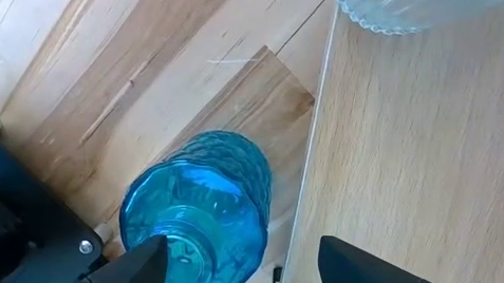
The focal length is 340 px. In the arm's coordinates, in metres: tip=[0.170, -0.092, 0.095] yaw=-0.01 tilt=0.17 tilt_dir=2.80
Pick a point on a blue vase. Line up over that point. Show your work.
Blue vase: pixel (198, 227)
Spot straight below the gripper: (252, 228)
Error right in the picture ≈ -0.018 m
Error up in the picture ≈ 0.004 m
Picture right, in the arm's axes = (cos(yaw), sin(yaw)) = (cos(-0.01), sin(-0.01)) = (1.000, -0.010)
Picture up, in the arm's axes = (-sin(yaw), cos(yaw)) = (0.010, 1.000)
Move = error right × picture right + error up × picture up = -0.018 × (1.000, -0.010) + 0.004 × (0.010, 1.000) = (-0.018, 0.004) m
Target = tip + move = (0.170, -0.092) + (-0.018, 0.004) = (0.152, -0.088) m
Length of the move = √((-0.018)² + 0.004²) = 0.018 m
Lined up before moving (within 0.02 m)? 0.018 < 0.02, so yes
